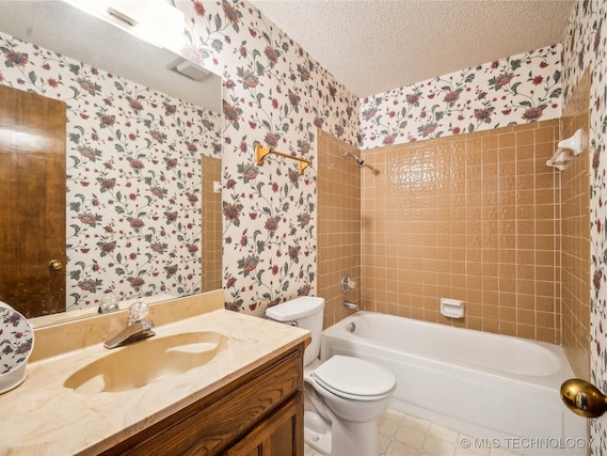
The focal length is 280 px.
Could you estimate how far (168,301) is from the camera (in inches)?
44.7

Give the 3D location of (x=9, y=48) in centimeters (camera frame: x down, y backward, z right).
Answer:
(-51, -81, -83)

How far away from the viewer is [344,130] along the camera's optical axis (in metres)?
2.37

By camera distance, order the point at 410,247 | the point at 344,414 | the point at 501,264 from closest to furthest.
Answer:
the point at 344,414 → the point at 501,264 → the point at 410,247

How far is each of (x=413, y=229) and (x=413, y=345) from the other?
38.1 inches

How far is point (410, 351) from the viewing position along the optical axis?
1.79 m

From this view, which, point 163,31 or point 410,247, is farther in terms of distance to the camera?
point 410,247

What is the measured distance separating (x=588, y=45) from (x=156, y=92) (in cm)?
193

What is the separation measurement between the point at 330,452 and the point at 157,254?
4.49 ft

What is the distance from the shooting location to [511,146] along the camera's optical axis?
6.42 feet

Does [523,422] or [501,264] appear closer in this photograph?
[523,422]

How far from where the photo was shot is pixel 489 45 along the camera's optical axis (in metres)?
1.81

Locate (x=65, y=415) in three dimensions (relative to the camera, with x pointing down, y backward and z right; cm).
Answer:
(39, -59, -49)

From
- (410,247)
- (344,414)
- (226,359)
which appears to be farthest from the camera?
(410,247)

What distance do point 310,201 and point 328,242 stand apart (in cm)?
38

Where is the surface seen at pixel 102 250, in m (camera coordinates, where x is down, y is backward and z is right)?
(0.08, -0.99, -0.70)

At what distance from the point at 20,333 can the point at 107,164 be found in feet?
1.82

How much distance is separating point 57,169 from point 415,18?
1.89 m

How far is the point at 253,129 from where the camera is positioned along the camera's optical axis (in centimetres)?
155

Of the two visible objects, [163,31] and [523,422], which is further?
[523,422]

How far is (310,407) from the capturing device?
1605 mm

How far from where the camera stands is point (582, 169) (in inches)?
50.9

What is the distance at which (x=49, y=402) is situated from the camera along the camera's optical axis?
0.65 meters
